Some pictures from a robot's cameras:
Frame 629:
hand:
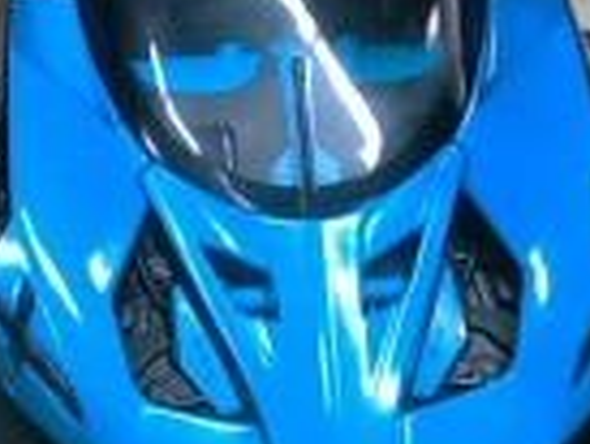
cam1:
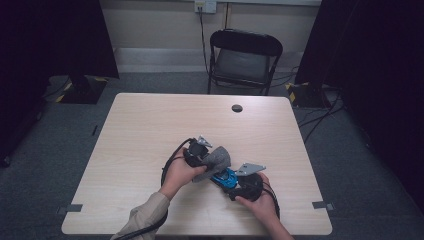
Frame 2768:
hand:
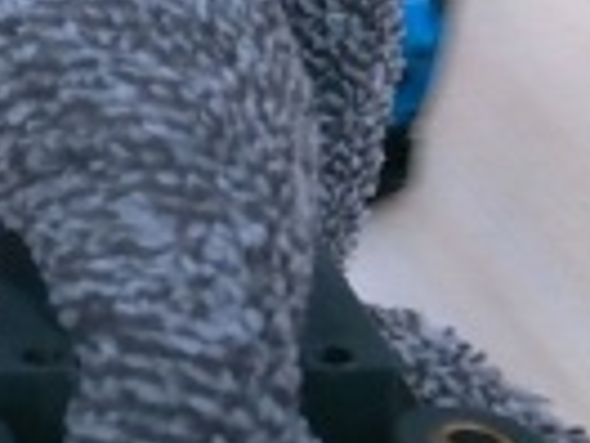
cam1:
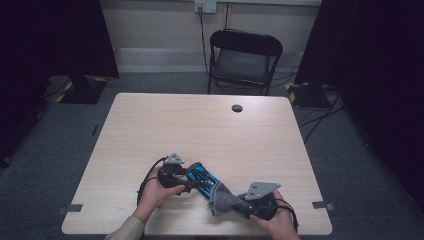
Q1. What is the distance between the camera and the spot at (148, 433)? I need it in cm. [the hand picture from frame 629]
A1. Roughly 7.1 cm

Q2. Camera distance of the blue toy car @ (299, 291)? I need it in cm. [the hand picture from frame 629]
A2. Roughly 7.6 cm

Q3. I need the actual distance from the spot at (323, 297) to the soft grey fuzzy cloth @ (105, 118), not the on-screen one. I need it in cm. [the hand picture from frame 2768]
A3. Roughly 2.5 cm

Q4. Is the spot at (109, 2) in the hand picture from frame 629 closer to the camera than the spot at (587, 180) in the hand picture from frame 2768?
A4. Yes

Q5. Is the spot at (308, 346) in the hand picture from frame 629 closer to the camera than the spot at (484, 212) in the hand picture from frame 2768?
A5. Yes

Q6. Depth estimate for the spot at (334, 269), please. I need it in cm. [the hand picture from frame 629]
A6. Roughly 7.6 cm

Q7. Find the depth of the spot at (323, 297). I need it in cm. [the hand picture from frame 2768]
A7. Roughly 8.8 cm

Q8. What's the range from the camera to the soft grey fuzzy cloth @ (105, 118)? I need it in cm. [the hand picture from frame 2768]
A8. Roughly 8.0 cm

